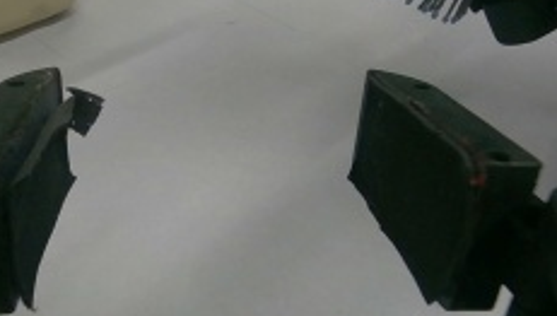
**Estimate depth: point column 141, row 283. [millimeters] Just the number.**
173

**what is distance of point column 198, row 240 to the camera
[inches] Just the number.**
7.5

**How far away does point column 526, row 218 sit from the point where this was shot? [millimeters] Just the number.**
86

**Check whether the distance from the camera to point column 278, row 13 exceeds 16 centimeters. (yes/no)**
Yes.

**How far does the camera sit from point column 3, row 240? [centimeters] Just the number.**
7.3

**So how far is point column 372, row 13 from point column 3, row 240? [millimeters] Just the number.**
309

